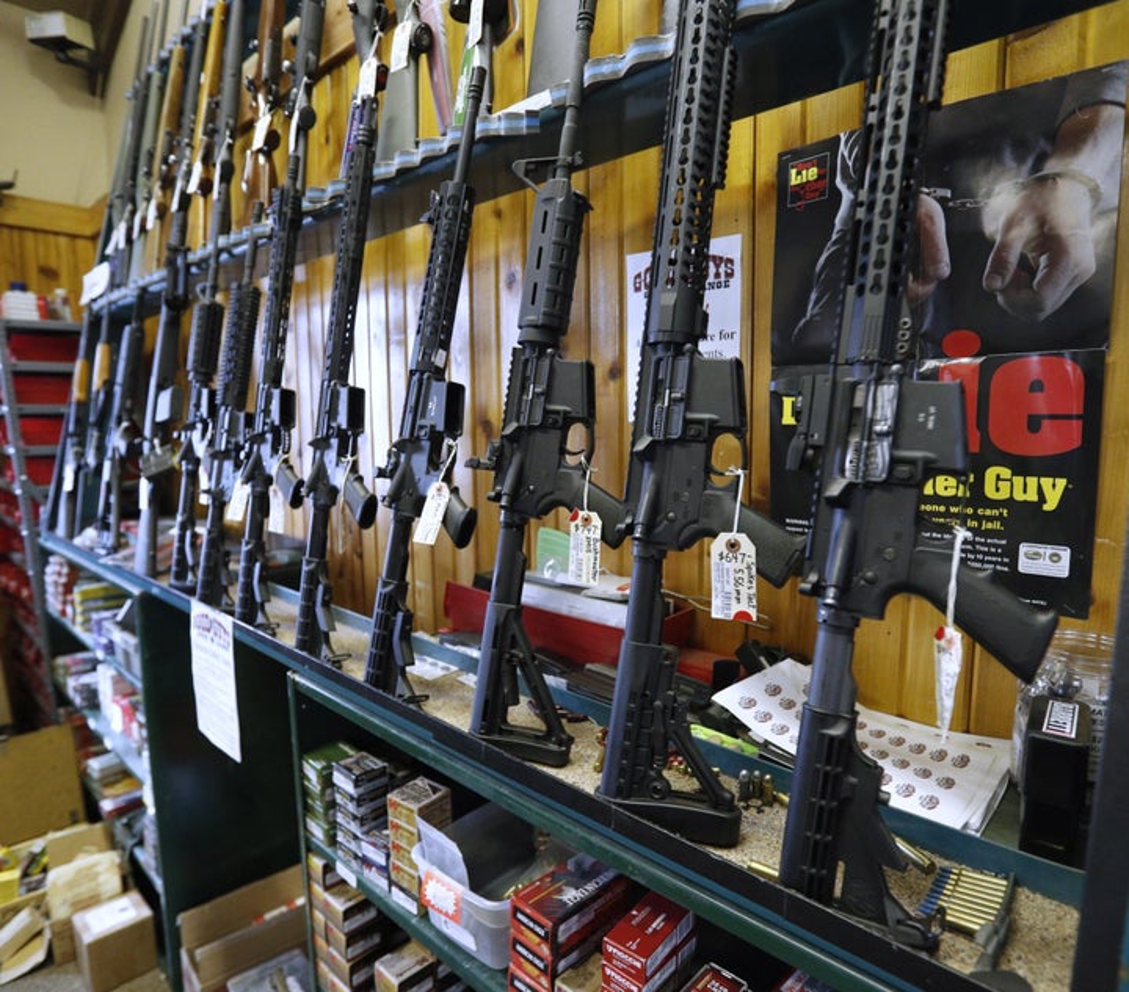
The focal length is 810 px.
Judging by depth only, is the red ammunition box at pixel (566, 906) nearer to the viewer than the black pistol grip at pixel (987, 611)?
No
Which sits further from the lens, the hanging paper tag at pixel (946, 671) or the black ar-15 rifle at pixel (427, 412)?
That would be the black ar-15 rifle.
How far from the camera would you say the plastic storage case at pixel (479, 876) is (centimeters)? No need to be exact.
Looks like 87 cm.
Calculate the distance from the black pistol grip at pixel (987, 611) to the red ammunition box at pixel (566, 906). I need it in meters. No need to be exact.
Straight line: 0.48 m.
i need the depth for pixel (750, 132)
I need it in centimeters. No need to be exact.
Maybe 87 cm.
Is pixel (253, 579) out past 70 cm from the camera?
Yes
